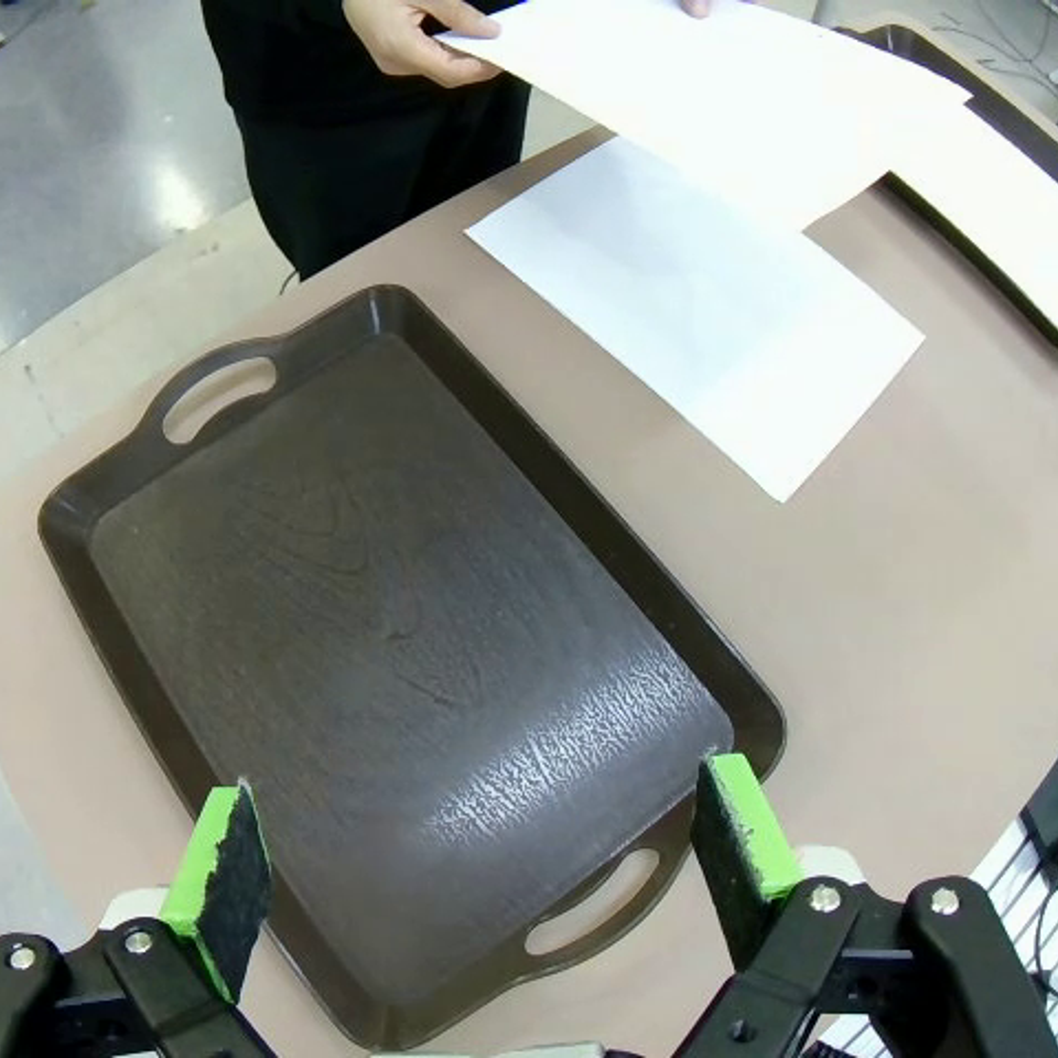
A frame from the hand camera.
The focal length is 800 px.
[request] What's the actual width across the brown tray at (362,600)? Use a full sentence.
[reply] Width-wise, the brown tray at (362,600) comes in at 25.6 centimeters.
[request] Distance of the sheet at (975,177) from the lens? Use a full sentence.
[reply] The sheet at (975,177) is at a depth of 58.0 centimeters.
